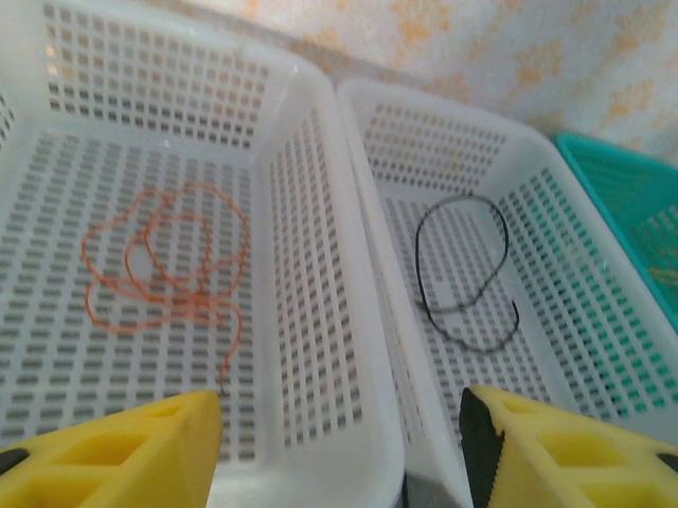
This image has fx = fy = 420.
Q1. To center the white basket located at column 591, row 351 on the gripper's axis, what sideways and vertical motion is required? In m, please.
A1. right 0.23 metres, down 0.17 metres

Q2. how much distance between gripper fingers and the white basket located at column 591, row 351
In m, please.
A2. roughly 0.37 metres

